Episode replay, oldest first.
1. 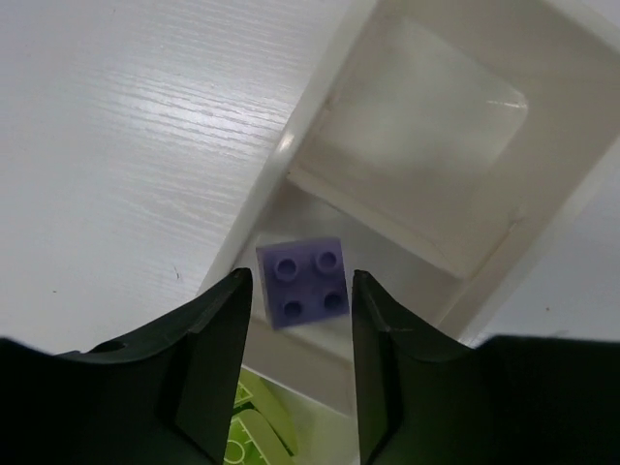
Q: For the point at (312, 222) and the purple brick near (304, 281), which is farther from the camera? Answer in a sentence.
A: I'd go with the point at (312, 222).
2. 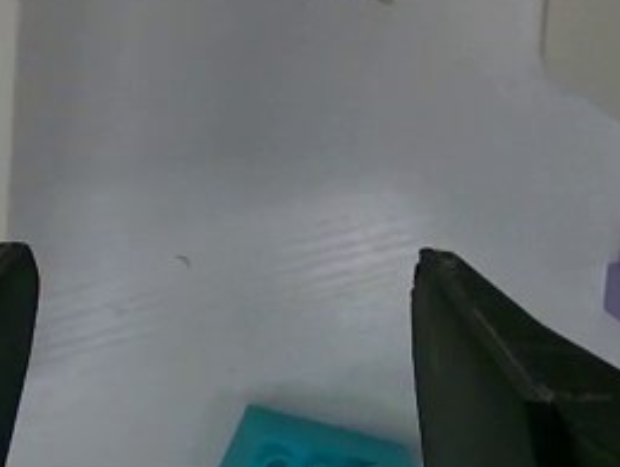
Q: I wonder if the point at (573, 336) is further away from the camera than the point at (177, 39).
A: yes
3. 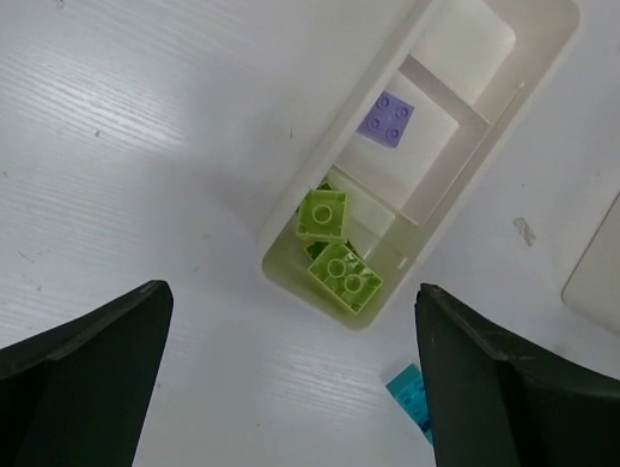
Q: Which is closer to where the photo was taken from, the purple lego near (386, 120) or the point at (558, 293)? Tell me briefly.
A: Should be the purple lego near (386, 120).
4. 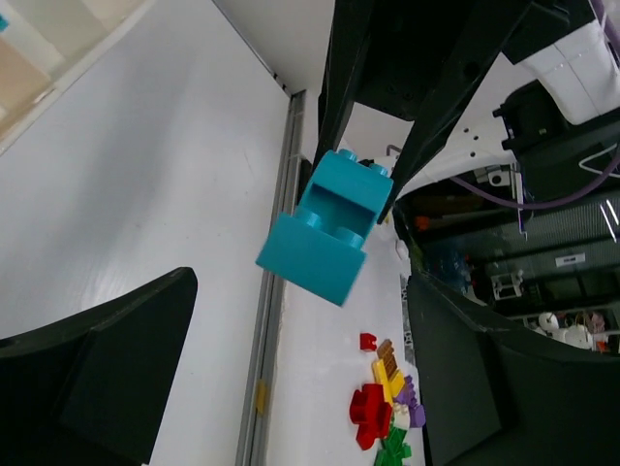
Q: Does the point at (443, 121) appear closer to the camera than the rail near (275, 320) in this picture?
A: yes
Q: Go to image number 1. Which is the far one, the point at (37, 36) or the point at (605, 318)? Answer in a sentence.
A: My answer is the point at (605, 318).
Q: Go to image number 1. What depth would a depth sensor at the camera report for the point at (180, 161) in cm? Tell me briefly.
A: Roughly 18.8 centimeters from the viewpoint.
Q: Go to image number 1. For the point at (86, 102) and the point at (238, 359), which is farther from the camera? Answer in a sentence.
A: I'd go with the point at (86, 102).
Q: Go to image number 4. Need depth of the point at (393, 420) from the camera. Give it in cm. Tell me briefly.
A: Depth: 74.4 centimeters.
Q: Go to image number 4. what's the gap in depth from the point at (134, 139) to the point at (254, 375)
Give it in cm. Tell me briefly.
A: 7.0 centimeters.
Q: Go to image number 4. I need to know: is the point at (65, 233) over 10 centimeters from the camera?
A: yes
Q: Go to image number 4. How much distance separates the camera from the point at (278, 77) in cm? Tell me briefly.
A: Around 77.0 centimeters.
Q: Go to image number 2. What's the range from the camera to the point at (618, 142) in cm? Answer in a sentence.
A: That's 34.0 centimeters.
